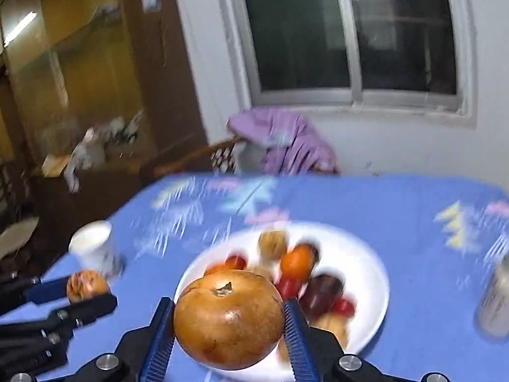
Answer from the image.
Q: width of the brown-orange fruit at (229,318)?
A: ~0.043 m
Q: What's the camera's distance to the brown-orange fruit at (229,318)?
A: ~0.104 m
